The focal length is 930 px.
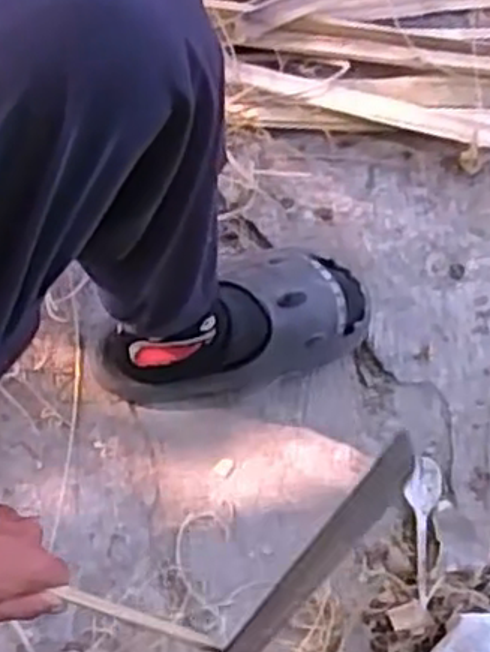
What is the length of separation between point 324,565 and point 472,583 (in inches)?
13.00

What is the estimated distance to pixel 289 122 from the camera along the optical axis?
3.431 ft

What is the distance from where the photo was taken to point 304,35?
1070 millimetres

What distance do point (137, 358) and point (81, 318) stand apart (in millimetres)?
118

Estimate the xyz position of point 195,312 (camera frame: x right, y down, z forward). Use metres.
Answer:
(-0.041, -0.009, 0.753)

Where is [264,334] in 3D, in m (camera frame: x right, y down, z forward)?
(0.017, 0.011, 0.926)

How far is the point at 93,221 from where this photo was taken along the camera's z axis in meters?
0.492

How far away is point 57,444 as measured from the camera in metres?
0.924

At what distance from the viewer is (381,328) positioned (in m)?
1.015

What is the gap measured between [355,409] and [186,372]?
0.189m

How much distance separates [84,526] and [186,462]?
124mm

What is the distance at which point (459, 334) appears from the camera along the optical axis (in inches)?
40.46

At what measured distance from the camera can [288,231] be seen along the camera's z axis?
103.3 centimetres

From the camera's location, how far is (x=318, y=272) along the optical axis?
958mm

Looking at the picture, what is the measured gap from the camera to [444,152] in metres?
1.073

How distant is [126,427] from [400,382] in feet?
0.964

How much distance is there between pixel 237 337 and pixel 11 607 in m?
0.420

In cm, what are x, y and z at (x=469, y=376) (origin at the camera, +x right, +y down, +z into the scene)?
(23.4, 5.7, 101.4)
